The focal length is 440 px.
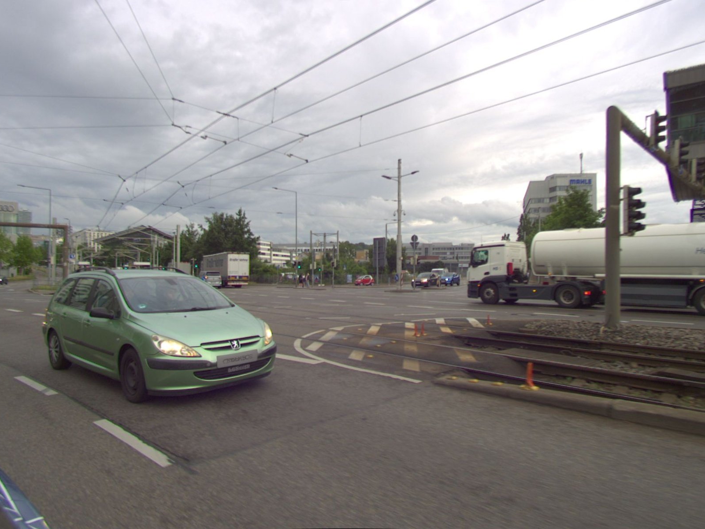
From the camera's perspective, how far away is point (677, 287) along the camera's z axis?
16.2 metres

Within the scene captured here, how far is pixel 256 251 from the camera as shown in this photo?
7628 cm

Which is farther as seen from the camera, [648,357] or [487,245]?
[487,245]

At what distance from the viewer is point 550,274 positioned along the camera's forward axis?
1973 centimetres

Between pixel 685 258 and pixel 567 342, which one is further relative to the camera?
pixel 685 258

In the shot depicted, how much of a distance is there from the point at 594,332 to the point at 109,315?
1038cm

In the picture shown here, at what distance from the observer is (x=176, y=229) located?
5478 cm

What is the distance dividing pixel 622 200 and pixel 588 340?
11.0ft

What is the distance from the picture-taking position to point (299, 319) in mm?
15147

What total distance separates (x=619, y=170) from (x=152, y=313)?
35.4ft

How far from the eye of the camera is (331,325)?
13220mm

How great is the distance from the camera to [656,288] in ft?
54.7

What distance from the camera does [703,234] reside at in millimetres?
15788

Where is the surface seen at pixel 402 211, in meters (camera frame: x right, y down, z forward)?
(4.07, -4.21, 36.27)

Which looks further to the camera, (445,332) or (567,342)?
(445,332)

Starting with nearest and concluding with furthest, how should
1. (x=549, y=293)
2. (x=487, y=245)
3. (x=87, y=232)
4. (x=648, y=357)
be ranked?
(x=648, y=357)
(x=549, y=293)
(x=487, y=245)
(x=87, y=232)

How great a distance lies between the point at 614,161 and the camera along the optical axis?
10723 millimetres

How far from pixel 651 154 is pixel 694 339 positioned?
22.3 feet

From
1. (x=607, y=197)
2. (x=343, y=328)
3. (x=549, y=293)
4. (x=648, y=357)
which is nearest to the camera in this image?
(x=648, y=357)

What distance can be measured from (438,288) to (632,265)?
2598 cm

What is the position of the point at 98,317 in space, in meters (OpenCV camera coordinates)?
(-3.31, 0.67, 5.68)

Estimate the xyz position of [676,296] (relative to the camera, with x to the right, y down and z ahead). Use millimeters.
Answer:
(11791, 1124, 16148)

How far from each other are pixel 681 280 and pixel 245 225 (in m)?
65.6
